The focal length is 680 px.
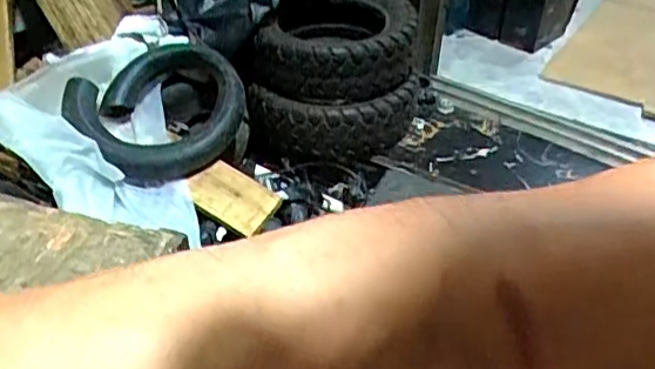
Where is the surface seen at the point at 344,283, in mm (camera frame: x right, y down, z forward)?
(4, 22, 150)

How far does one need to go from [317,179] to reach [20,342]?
0.913 meters

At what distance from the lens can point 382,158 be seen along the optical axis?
103.3 centimetres

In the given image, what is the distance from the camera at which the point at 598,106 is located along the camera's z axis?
1110mm

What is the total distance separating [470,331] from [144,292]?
0.077 m

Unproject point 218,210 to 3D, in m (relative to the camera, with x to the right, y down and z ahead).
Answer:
(-0.138, 0.033, 0.863)

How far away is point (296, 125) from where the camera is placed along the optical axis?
3.280 feet

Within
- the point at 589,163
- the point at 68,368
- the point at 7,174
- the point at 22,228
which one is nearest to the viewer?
the point at 68,368

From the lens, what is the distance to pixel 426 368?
6.48 inches

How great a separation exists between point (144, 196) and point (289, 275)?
29.45 inches

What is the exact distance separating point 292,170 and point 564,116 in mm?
459

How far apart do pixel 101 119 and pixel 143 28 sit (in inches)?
6.39

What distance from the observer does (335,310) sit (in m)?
0.148

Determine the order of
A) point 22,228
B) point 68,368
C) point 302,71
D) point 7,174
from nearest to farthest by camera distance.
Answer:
point 68,368 → point 22,228 → point 7,174 → point 302,71

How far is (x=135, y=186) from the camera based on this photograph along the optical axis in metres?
0.872

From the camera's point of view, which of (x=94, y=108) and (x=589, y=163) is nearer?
(x=94, y=108)

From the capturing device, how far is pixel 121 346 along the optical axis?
13.5 centimetres

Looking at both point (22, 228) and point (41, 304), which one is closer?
point (41, 304)

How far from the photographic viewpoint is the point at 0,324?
0.473 feet

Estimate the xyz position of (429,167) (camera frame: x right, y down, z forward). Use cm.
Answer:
(15.2, -2.5, 101.7)

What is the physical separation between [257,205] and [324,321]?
0.725 meters

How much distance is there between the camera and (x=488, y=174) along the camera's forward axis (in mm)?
1018
